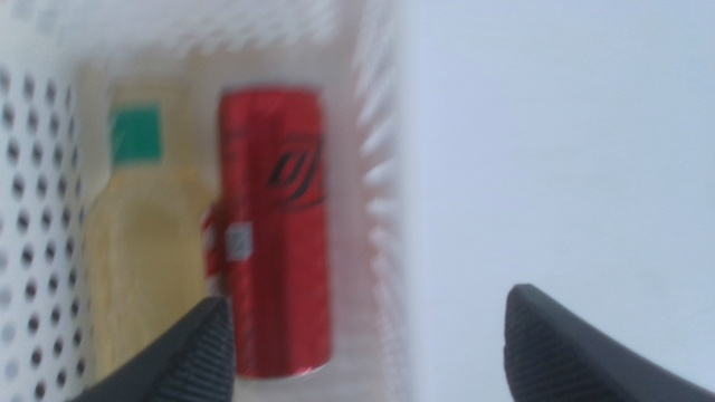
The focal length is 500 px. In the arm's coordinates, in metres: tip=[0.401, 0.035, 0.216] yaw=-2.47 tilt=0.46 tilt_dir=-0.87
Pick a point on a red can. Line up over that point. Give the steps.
Red can: at (276, 229)
Where the gripper would land: (374, 272)
Offset right in the picture ≈ -0.044 m
Offset up in the picture ≈ 0.026 m
Picture right, in the arm's axes = (cos(yaw), sin(yaw)) = (cos(-2.47), sin(-2.47)) = (-0.783, -0.622)
Picture up, in the arm's axes = (-sin(yaw), cos(yaw)) = (0.622, -0.783)
Move = offset right × picture right + offset up × picture up = -0.044 × (-0.783, -0.622) + 0.026 × (0.622, -0.783) = (0.051, 0.007) m
New position = tip + move = (0.401, 0.035) + (0.051, 0.007) = (0.452, 0.042) m
Length of the move = √(0.051² + 0.007²) = 0.051 m
Lined up already (within 0.02 m)? 0.051 ≥ 0.02, so no
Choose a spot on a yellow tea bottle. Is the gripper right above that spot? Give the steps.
Yellow tea bottle: at (140, 240)
Where the gripper would land: (374, 272)
Offset right in the picture ≈ -0.104 m
Offset up in the picture ≈ 0.024 m
Picture right, in the arm's axes = (cos(yaw), sin(yaw)) = (cos(-2.47), sin(-2.47)) = (-0.783, -0.622)
Picture up, in the arm's axes = (-sin(yaw), cos(yaw)) = (0.622, -0.783)
Move = offset right × picture right + offset up × picture up = -0.104 × (-0.783, -0.622) + 0.024 × (0.622, -0.783) = (0.096, 0.046) m
New position = tip + move = (0.401, 0.035) + (0.096, 0.046) = (0.497, 0.081) m
Length of the move = √(0.096² + 0.046²) = 0.106 m
Lined up (within 0.02 m)? 0.106 ≥ 0.02, so no
